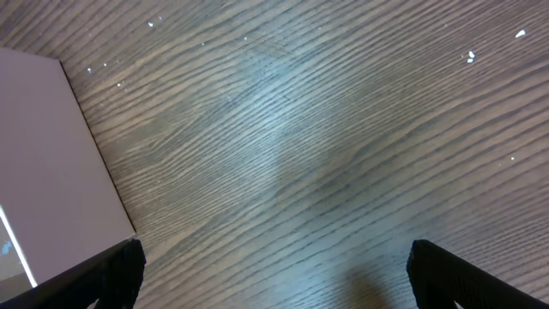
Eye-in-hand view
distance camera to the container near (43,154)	8.5 in
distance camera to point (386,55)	9.1 in
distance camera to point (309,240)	10.2 in
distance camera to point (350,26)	9.1 in
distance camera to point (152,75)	10.2 in
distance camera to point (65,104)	10.1 in
